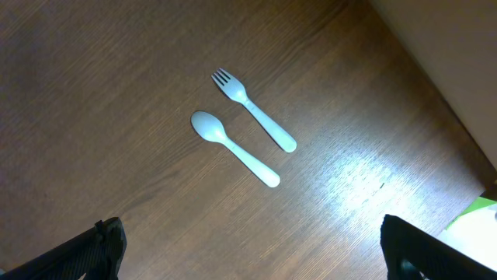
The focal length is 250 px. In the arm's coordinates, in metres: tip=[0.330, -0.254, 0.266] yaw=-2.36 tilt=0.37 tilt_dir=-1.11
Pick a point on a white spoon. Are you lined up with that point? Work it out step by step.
White spoon: at (207, 125)
Where the gripper would land: (223, 149)
Error right in the picture ≈ -0.023 m
Error up in the picture ≈ 0.035 m
Picture right, in the arm's axes = (cos(yaw), sin(yaw)) = (cos(-2.36), sin(-2.36)) = (-0.710, -0.704)
Picture up, in the arm's axes = (-sin(yaw), cos(yaw)) = (0.704, -0.710)
Move = error right · picture right + error up · picture up = -0.023 · (-0.710, -0.704) + 0.035 · (0.704, -0.710) = (0.041, -0.009) m
New position = tip + move = (0.330, -0.254) + (0.041, -0.009) = (0.371, -0.263) m
Length of the move = √(0.041² + (-0.009)²) = 0.042 m
Lined up (within 0.02 m)? 0.042 ≥ 0.02, so no
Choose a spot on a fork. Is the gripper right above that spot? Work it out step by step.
Fork: at (228, 84)
Where the gripper would land: (223, 149)
Error right in the picture ≈ 0.007 m
Error up in the picture ≈ 0.092 m
Picture right, in the arm's axes = (cos(yaw), sin(yaw)) = (cos(-2.36), sin(-2.36)) = (-0.710, -0.704)
Picture up, in the arm's axes = (-sin(yaw), cos(yaw)) = (0.704, -0.710)
Move = error right · picture right + error up · picture up = 0.007 · (-0.710, -0.704) + 0.092 · (0.704, -0.710) = (0.060, -0.070) m
New position = tip + move = (0.330, -0.254) + (0.060, -0.070) = (0.390, -0.324) m
Length of the move = √(0.060² + (-0.070)²) = 0.092 m
Lined up (within 0.02 m)? 0.092 ≥ 0.02, so no
